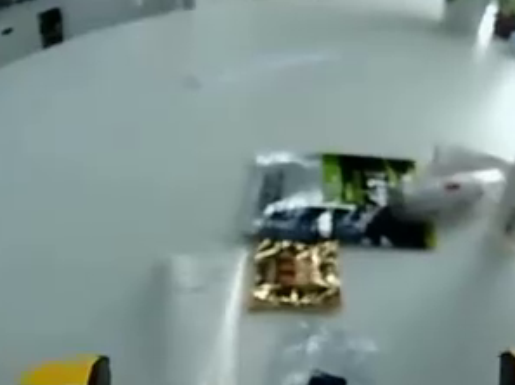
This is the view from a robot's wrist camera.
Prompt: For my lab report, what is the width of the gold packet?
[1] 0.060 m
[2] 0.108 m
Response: 1

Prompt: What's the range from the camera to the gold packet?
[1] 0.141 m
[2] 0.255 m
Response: 2

